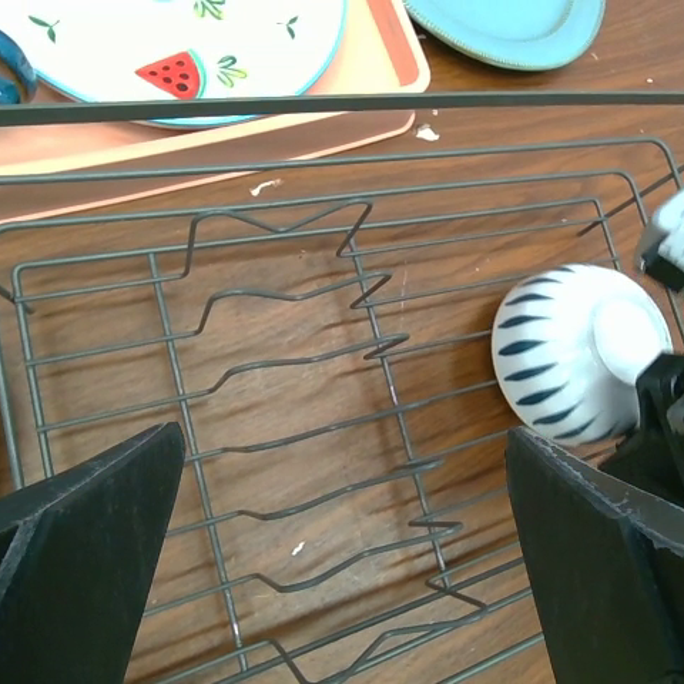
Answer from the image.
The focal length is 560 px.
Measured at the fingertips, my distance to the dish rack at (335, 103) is 15.2 centimetres.
